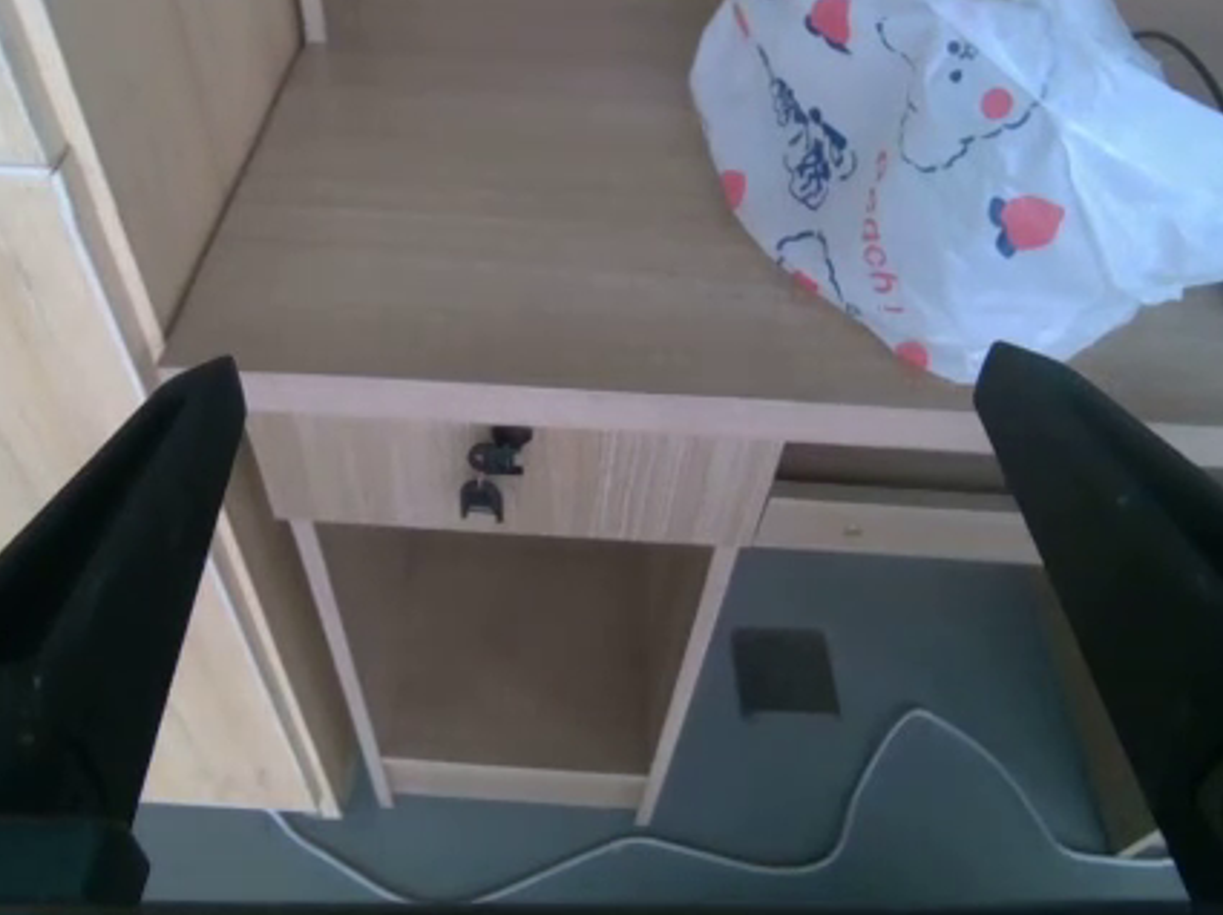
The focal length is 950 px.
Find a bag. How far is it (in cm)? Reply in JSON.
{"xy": [951, 122], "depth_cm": 36.5}
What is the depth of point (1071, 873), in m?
0.94
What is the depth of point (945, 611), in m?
1.10
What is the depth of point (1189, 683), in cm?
8.6
